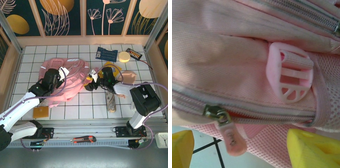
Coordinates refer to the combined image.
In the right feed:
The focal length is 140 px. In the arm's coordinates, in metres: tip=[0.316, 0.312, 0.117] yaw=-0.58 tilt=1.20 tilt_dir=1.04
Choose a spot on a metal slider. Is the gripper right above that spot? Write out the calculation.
Metal slider: pixel (213, 112)
Where the gripper would land: (239, 136)
Offset right in the picture ~ -0.011 m
Offset up in the picture ~ 0.005 m
Picture right, in the arm's axes = (cos(yaw), sin(yaw)) = (cos(-0.58), sin(-0.58)) = (0.836, -0.548)
Picture up, in the arm's axes = (-sin(yaw), cos(yaw)) = (0.548, 0.836)
Move = offset right * picture right + offset up * picture up = -0.011 * (0.836, -0.548) + 0.005 * (0.548, 0.836) = (-0.006, 0.010) m
New position = tip + move = (0.316, 0.312) + (-0.006, 0.010) = (0.310, 0.322) m
Distance to move = sqrt((-0.006)**2 + 0.010**2) = 0.012 m
Lined up (within 0.02 m)? 0.012 < 0.02, so yes
